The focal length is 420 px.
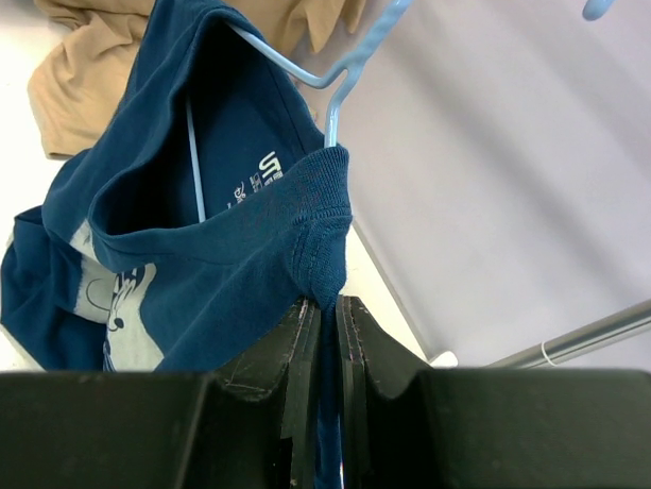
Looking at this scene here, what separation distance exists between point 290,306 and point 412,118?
57.1cm

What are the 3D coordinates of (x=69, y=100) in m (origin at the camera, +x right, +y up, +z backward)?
(-0.305, 0.171, -0.495)

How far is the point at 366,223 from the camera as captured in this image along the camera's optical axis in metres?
0.737

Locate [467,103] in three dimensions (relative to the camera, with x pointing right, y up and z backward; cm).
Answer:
(19.8, 19.6, -57.9)

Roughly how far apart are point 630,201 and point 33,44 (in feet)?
2.424

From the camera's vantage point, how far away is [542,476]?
28 mm

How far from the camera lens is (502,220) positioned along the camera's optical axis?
1.899ft

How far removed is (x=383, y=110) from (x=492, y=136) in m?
0.182

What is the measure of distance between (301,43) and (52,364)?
2.002 ft

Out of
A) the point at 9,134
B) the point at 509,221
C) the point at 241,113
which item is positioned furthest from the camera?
the point at 509,221

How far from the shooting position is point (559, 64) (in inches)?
19.55

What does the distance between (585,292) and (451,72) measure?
34.5cm

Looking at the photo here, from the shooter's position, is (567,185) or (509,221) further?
(509,221)

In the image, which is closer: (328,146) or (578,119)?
(328,146)

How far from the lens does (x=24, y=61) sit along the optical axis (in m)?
0.494

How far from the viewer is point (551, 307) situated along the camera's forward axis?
559mm

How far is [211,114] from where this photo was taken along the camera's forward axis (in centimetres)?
23.0

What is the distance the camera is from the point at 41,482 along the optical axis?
2.8 centimetres

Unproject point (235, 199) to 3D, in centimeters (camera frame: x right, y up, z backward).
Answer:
(-4.7, 2.3, -21.6)

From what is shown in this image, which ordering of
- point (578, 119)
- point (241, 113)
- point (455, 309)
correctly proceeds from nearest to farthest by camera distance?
point (241, 113) < point (578, 119) < point (455, 309)

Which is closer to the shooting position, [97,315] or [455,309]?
[97,315]

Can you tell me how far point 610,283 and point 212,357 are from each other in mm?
523

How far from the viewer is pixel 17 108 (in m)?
0.461
